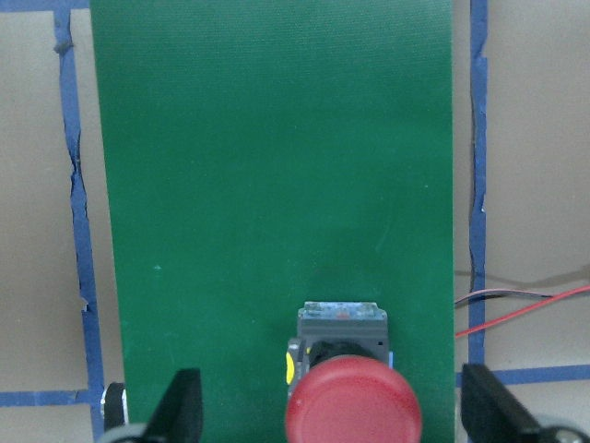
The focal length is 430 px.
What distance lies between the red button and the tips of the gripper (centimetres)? 2
